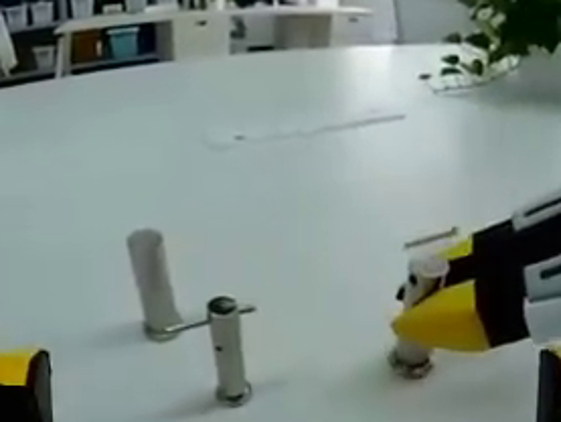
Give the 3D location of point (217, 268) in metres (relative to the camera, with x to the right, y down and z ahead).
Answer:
(-0.044, 0.041, 0.300)

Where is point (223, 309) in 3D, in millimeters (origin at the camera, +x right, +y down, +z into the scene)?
(-23, 41, 175)

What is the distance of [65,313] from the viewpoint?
0.251 m

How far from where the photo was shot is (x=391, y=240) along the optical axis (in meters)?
0.330

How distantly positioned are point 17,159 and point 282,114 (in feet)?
1.229

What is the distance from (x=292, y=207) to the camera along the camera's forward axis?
376 mm

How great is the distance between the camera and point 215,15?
2675 millimetres

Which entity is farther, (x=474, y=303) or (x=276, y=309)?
(x=276, y=309)

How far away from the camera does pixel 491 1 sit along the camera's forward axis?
0.686m

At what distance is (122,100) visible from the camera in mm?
698

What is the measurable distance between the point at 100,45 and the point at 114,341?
4.840 m

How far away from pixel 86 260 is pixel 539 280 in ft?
0.963

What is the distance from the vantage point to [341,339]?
0.241m

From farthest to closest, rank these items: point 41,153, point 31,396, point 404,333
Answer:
1. point 41,153
2. point 404,333
3. point 31,396

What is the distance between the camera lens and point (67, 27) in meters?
2.623

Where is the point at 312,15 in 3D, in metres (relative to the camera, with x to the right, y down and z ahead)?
(0.267, -1.600, 3.264)

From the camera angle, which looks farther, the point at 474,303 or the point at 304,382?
the point at 304,382

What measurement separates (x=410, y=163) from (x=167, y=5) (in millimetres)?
4480

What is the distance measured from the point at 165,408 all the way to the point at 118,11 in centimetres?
506.4

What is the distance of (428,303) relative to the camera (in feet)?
0.596

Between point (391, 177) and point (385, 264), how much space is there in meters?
0.153

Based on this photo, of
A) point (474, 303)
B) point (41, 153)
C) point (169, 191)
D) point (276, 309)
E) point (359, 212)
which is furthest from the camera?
point (41, 153)

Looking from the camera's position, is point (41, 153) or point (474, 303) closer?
point (474, 303)
